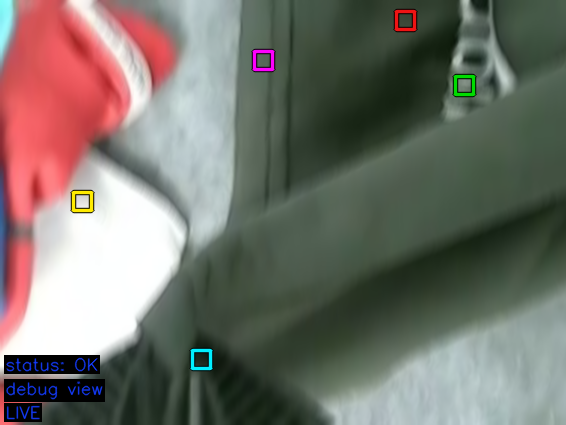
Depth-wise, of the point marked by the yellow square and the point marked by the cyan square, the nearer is the point marked by the cyan square.
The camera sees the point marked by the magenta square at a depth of 8.3 inches.
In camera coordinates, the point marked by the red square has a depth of 8.3 inches.
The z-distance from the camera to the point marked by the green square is 8.2 inches.
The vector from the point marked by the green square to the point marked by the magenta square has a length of 2.3 inches.
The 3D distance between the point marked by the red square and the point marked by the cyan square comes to 5.2 inches.
